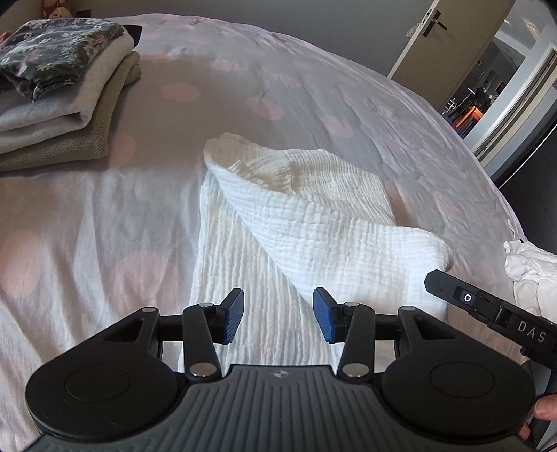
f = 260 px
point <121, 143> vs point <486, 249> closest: point <121, 143>
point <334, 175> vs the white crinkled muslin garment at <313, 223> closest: white crinkled muslin garment at <313, 223>
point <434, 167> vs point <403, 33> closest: point <434, 167>
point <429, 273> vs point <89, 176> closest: point <429, 273>
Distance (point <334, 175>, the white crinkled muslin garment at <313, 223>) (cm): 13.8
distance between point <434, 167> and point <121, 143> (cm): 64.9
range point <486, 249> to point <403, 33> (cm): 175.2
